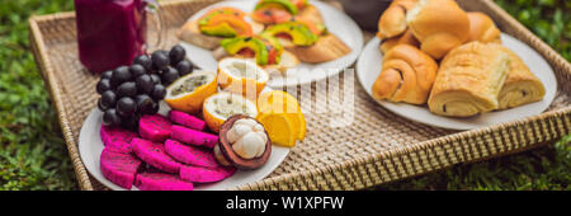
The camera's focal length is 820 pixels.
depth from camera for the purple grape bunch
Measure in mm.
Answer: Roughly 878mm
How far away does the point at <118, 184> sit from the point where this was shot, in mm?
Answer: Roughly 816mm
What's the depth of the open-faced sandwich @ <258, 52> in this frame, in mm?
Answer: Roughly 995mm
